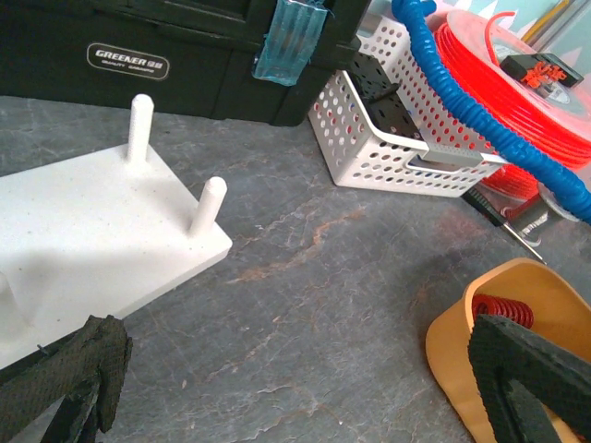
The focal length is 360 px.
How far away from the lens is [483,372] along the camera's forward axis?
8.9 centimetres

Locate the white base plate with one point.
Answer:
(84, 232)

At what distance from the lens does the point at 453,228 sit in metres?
0.429

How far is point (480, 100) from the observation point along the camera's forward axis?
0.463 m

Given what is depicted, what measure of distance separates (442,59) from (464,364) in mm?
409

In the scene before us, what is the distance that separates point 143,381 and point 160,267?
71mm

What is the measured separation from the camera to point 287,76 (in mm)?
334

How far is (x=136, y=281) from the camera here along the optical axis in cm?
22.7

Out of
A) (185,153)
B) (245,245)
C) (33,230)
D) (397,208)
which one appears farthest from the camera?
(397,208)

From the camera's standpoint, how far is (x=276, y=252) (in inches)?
11.94

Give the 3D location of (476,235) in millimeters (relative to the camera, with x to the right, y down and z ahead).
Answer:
(216, 13, 440)

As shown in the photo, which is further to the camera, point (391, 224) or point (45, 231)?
point (391, 224)

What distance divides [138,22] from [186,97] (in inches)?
3.21

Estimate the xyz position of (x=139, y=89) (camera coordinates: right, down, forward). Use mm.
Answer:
(-142, -120, 315)

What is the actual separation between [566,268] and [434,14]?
428 mm

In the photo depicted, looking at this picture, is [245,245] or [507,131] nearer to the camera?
[245,245]

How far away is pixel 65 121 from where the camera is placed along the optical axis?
0.298m

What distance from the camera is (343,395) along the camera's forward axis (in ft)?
0.821

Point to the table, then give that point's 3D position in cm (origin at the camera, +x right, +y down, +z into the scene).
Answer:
[305, 278], at (0.3, 4.4, 29.8)
